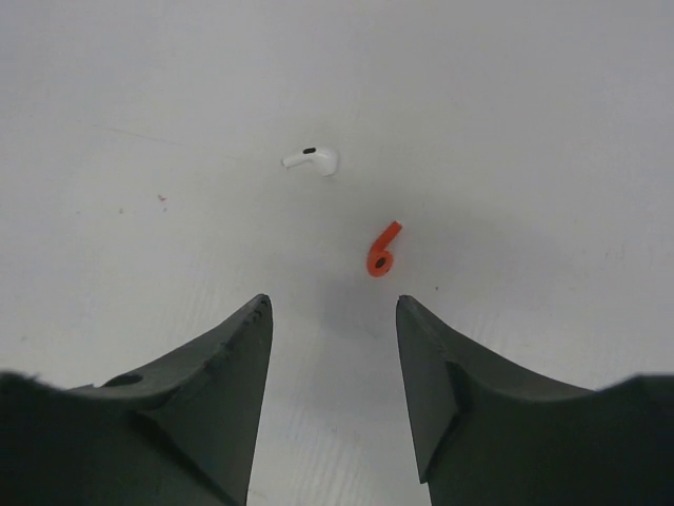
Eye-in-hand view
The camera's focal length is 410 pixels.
- depth margin the spot at pixel (546, 185) over the spot at pixel (410, 334): 95 millimeters
- the spot at pixel (478, 45) distance from viewpoint: 232 millimeters
- farther object (the spot at pixel (25, 291) | the spot at pixel (478, 463)): the spot at pixel (25, 291)
- depth to the spot at pixel (112, 206): 252 millimeters
